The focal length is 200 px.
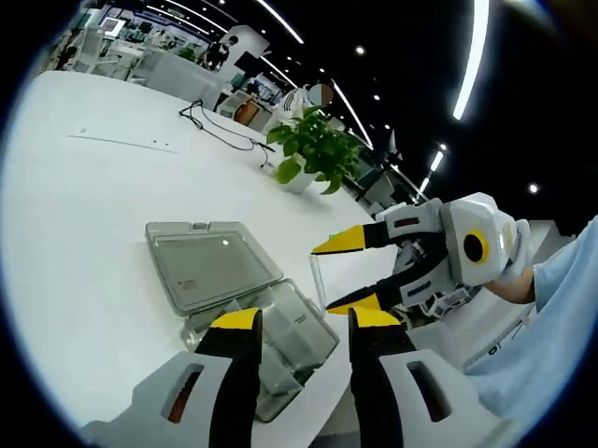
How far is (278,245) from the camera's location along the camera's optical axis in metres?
0.396

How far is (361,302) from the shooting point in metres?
0.156

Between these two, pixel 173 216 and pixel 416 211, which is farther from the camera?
pixel 173 216

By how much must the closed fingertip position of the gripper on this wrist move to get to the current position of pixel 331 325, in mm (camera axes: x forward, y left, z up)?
(198, -45, -123)

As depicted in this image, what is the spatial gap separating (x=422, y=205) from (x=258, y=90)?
5.414 meters

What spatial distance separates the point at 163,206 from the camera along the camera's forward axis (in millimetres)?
245

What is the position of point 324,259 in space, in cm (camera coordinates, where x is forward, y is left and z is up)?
(48.9, -5.2, -9.3)

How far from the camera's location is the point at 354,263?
0.613 metres

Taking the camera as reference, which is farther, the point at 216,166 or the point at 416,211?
the point at 216,166

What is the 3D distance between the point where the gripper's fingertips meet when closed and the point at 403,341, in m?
0.062

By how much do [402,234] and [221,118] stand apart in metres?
1.057

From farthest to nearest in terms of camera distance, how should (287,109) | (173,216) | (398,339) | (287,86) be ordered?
1. (287,86)
2. (287,109)
3. (173,216)
4. (398,339)

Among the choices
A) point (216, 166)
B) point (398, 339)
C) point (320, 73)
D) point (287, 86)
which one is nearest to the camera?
point (398, 339)

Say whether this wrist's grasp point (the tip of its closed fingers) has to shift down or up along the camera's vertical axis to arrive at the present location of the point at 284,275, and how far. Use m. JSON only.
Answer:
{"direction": "down", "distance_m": 0.035}

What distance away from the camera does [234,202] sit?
39.9 cm

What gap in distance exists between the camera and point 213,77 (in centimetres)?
79.7

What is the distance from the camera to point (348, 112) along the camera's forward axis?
188.50 inches

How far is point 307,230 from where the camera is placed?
0.557 m

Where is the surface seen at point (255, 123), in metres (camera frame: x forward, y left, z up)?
(3.814, 1.053, 2.156)

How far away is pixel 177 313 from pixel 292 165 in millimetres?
549

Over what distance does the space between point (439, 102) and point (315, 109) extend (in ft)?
11.816

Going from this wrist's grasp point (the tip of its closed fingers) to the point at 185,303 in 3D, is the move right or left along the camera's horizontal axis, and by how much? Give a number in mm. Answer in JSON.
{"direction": "left", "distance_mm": 113}

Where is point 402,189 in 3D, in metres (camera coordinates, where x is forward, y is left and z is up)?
(5.057, -2.785, 0.960)

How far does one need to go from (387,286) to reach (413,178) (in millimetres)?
5887

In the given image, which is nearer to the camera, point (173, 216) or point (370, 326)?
point (370, 326)

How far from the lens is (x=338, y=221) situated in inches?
33.64

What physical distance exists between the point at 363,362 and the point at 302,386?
4.67 inches
